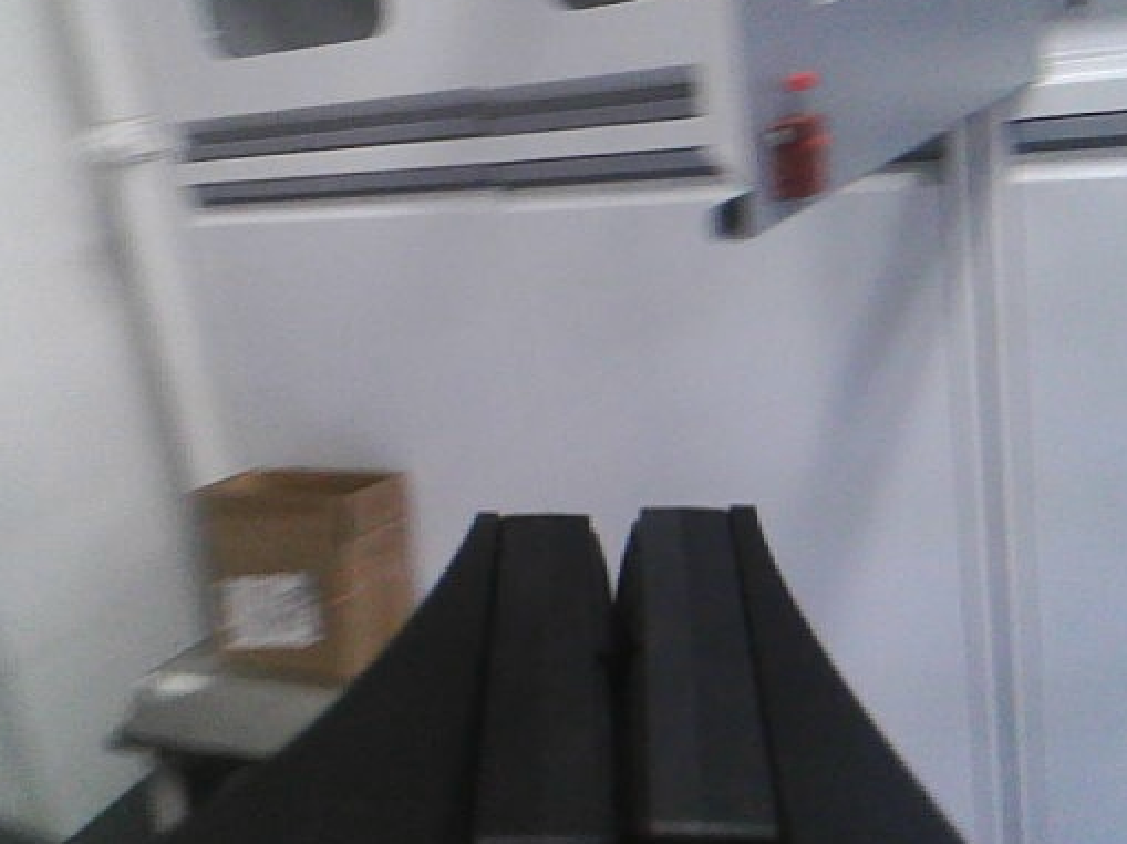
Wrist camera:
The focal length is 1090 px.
the brown cardboard box at column 311, row 577, width
0.23 meters.
